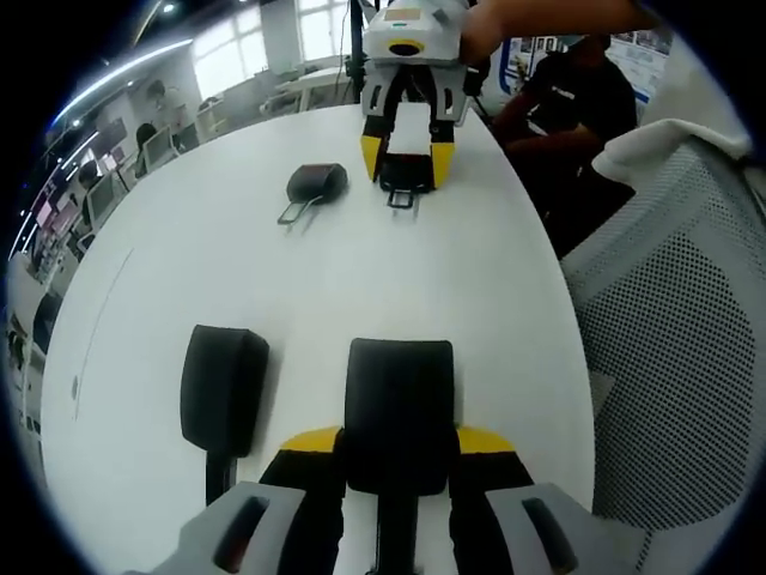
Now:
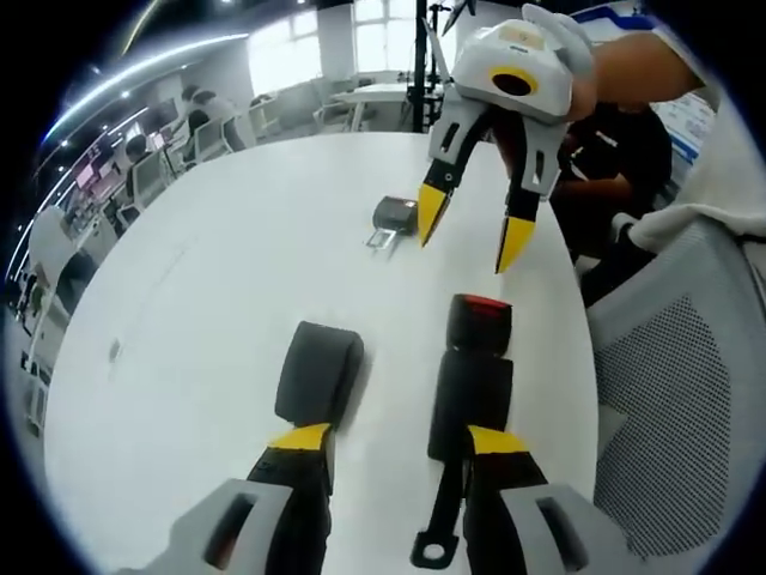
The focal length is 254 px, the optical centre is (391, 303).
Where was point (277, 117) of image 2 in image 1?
[225, 118]
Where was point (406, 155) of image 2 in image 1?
[342, 123]
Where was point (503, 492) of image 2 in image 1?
on the gripper
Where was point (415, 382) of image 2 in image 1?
[333, 384]
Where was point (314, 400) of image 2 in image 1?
[212, 418]
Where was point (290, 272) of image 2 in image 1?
[202, 270]
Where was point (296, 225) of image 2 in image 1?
[213, 218]
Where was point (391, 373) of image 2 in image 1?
[303, 374]
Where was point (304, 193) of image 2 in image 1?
[226, 183]
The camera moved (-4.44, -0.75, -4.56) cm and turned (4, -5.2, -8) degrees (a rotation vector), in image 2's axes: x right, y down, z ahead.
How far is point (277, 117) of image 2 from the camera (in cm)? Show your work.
In image 1: (225, 118)
Lens distortion: too large to triangulate
Estimated depth ≈ 170.9 cm
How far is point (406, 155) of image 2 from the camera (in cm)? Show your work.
In image 1: (342, 123)
Lens distortion: too large to triangulate
Estimated depth ≈ 40.7 cm
